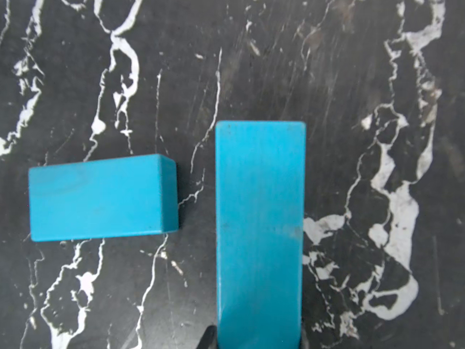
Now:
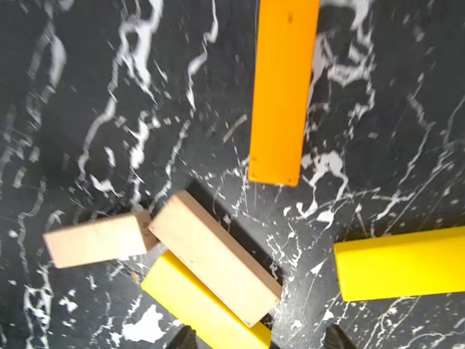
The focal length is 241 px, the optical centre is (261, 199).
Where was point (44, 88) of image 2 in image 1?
out of view
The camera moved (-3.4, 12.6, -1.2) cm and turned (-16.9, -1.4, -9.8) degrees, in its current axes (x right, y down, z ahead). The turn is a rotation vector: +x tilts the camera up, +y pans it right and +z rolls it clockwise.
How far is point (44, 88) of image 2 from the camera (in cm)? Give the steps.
Match in image 1: out of view, so can't triangulate
Depth by eye ≈ 15.9 cm
